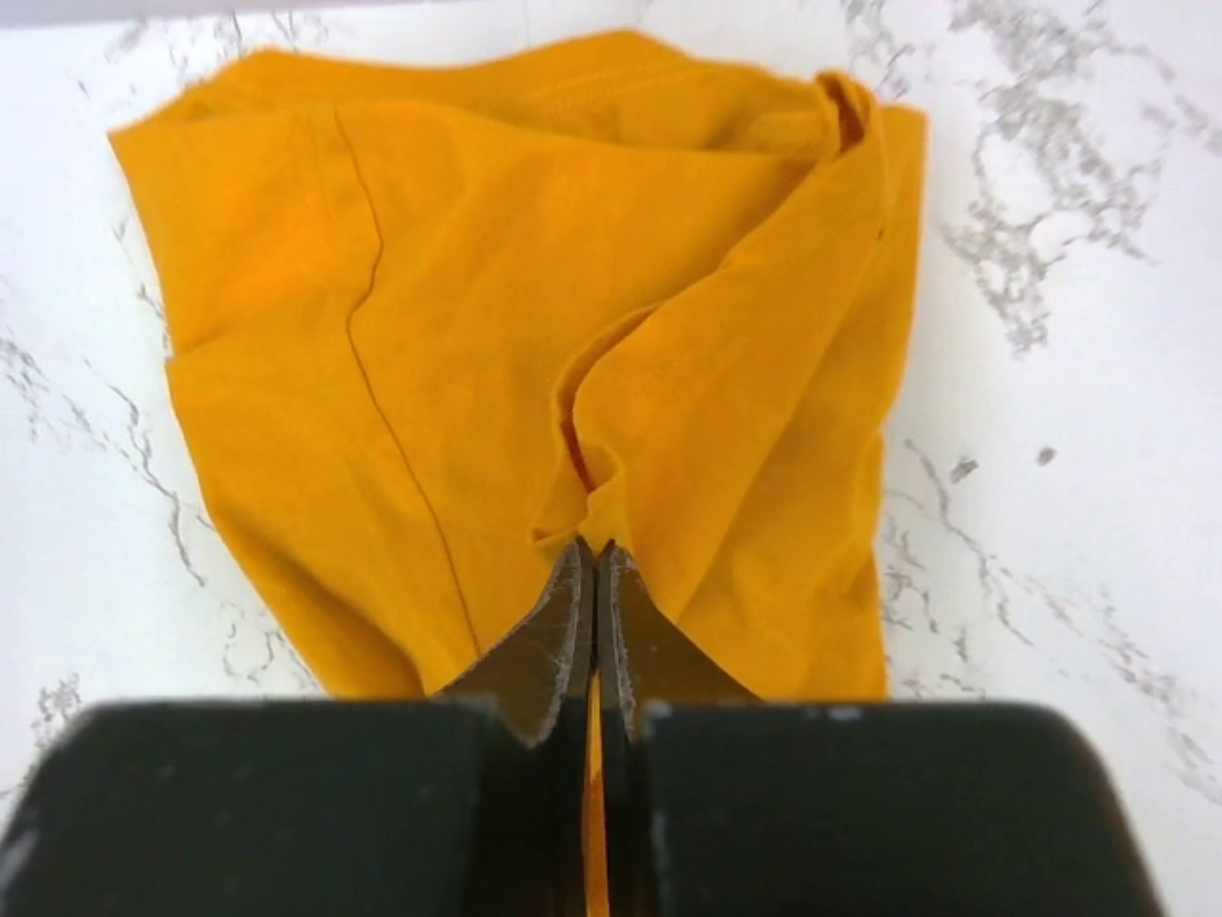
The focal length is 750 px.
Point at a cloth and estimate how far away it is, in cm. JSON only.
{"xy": [510, 306], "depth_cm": 21.6}
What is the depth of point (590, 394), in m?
0.198
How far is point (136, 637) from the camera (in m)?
0.222
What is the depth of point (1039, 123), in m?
0.247
